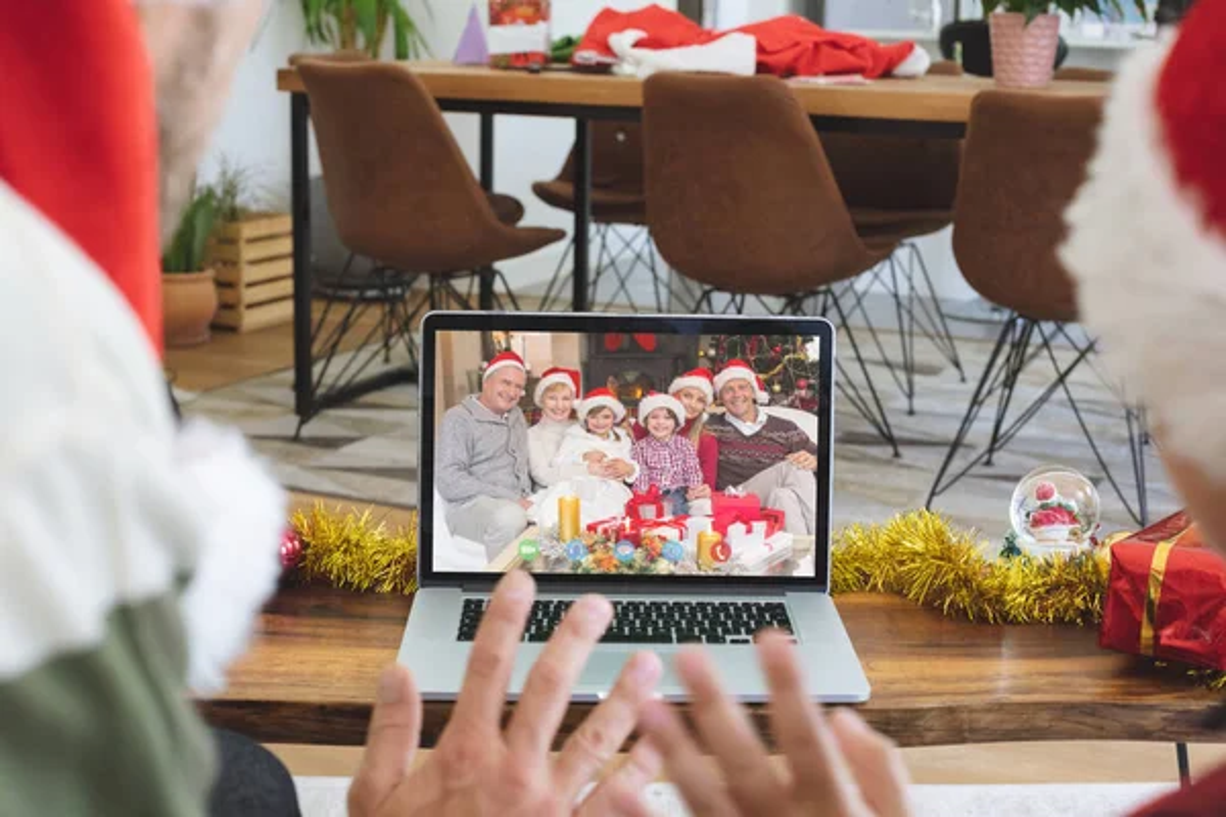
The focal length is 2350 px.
Euclidean distance the laptop @ (632, 517) to the laptop keyboard @ (648, 619) ... 0.12 metres
the point at (1218, 166) depth (from camera) ... 1.46 metres
the laptop keyboard @ (648, 619) depth estimate ... 2.18 metres
